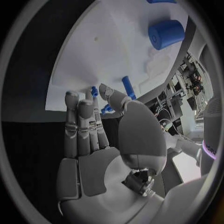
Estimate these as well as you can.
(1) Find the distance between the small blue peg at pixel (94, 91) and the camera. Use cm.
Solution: 12.3 cm.
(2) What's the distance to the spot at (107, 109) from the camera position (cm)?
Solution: 28.2 cm.
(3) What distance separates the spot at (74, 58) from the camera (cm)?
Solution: 6.5 cm.
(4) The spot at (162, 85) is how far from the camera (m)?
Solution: 0.314 m.
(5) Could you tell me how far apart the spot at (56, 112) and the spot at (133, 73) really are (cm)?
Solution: 26.6 cm.
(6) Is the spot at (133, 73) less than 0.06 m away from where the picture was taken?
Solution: No.
